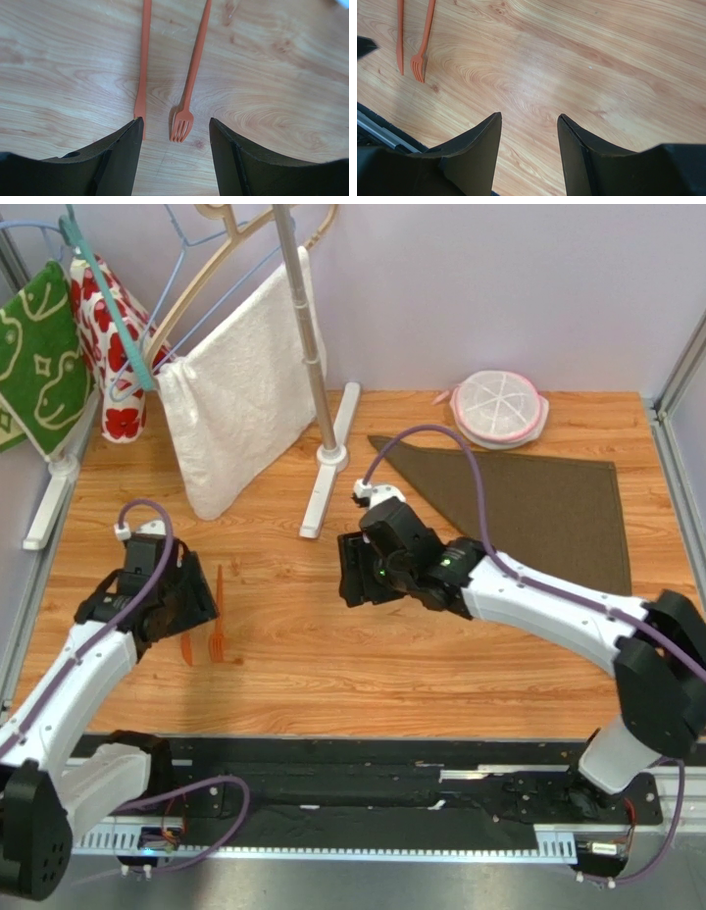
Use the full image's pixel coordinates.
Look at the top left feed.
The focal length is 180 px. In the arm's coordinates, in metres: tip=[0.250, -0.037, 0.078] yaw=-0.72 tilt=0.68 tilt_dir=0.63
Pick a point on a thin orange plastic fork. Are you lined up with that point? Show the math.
Thin orange plastic fork: at (192, 73)
Where the gripper would land if it went straight down: (166, 102)
Error right in the image ≈ 0.032 m
Error up in the image ≈ 0.036 m
Image right, in the arm's axes = (cos(yaw), sin(yaw)) = (cos(-0.72), sin(-0.72)) = (0.752, -0.659)
Image up, in the arm's axes = (-sin(yaw), cos(yaw)) = (0.659, 0.752)
Move = error right × image right + error up × image up = 0.032 × (0.752, -0.659) + 0.036 × (0.659, 0.752) = (0.048, 0.006) m
Target = tip + move = (0.250, -0.037) + (0.048, 0.006) = (0.298, -0.031) m
Length of the move = √(0.048² + 0.006²) = 0.048 m
Lined up (within 0.02 m)? 0.048 ≥ 0.02, so no
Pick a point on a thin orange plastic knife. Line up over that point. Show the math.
Thin orange plastic knife: at (143, 61)
Where the gripper would land if it went straight down: (166, 102)
Error right in the image ≈ -0.025 m
Error up in the image ≈ 0.050 m
Image right, in the arm's axes = (cos(yaw), sin(yaw)) = (cos(-0.72), sin(-0.72)) = (0.752, -0.659)
Image up, in the arm's axes = (-sin(yaw), cos(yaw)) = (0.659, 0.752)
Move = error right × image right + error up × image up = -0.025 × (0.752, -0.659) + 0.050 × (0.659, 0.752) = (0.014, 0.054) m
Target = tip + move = (0.250, -0.037) + (0.014, 0.054) = (0.264, 0.017) m
Length of the move = √(0.014² + 0.054²) = 0.056 m
Lined up before moving (within 0.02 m)? 0.056 ≥ 0.02, so no
